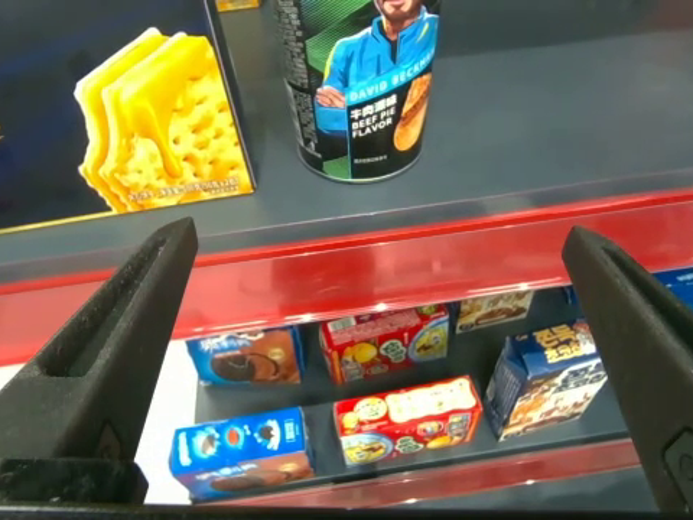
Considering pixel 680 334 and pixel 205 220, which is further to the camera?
pixel 205 220

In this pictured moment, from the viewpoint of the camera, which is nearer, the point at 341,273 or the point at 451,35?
the point at 341,273

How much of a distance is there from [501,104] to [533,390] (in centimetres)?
28.8

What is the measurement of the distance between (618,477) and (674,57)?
0.46 meters

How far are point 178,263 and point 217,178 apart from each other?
11.1cm

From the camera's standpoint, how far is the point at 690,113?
0.26 meters

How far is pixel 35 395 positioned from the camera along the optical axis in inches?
2.89

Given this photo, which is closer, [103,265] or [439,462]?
[103,265]

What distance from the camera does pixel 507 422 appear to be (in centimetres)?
48.4

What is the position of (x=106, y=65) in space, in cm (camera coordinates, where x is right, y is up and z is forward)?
(-8.9, 7.2, 17.2)

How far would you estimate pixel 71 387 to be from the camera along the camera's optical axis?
0.07 meters

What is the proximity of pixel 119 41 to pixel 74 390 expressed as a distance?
0.14m

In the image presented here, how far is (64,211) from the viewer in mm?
214

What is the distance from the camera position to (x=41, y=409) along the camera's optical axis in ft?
0.23

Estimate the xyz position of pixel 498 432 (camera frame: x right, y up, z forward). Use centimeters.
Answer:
(16.5, -18.7, 50.9)

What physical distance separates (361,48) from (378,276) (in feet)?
0.32

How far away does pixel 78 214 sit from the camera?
0.22 m

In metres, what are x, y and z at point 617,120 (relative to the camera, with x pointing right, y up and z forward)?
(0.145, 0.075, 0.253)

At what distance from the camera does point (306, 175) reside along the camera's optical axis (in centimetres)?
23.4

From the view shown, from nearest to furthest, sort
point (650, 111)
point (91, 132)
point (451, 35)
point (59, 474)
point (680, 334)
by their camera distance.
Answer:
point (59, 474)
point (680, 334)
point (91, 132)
point (650, 111)
point (451, 35)

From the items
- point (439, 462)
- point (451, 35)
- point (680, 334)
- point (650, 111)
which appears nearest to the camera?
point (680, 334)

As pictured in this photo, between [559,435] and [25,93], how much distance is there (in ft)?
1.81

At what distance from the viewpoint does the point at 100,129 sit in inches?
7.44
